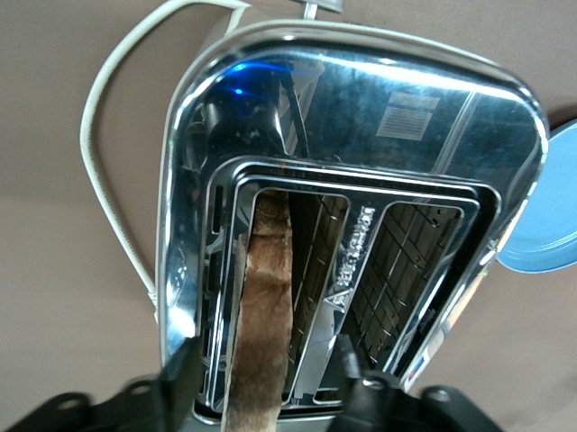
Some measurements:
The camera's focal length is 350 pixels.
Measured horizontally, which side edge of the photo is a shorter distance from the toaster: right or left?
Right.
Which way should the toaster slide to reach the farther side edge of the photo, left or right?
Left.
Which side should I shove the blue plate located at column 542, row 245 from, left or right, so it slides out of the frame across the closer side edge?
Left.
